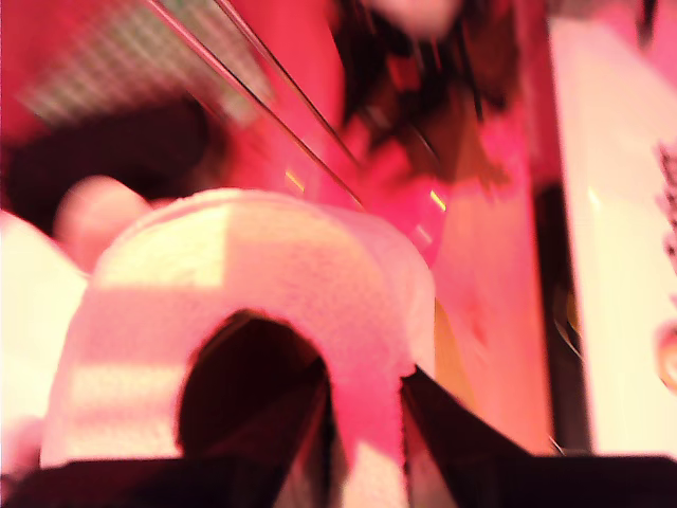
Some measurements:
<question>Checking: how far is point x=260, y=26 from my camera right now, in metres?</question>
<answer>Approx. 0.468 meters</answer>
<question>Checking: how far is point x=413, y=21 from my camera right now, in metres?</question>
<answer>Approx. 0.304 meters</answer>
<question>Checking: how far is point x=267, y=102 from my camera right now, in metres?</question>
<answer>Approx. 0.454 meters</answer>
<question>Checking: how far is point x=544, y=302 from my camera right now, in metres?</question>
<answer>Approx. 0.359 meters</answer>
<question>Checking: how far is point x=494, y=24 from my camera right now, in metres?</question>
<answer>Approx. 0.397 meters</answer>
<question>Checking: how far is point x=142, y=43 from my camera right now, in metres?</question>
<answer>Approx. 0.467 meters</answer>
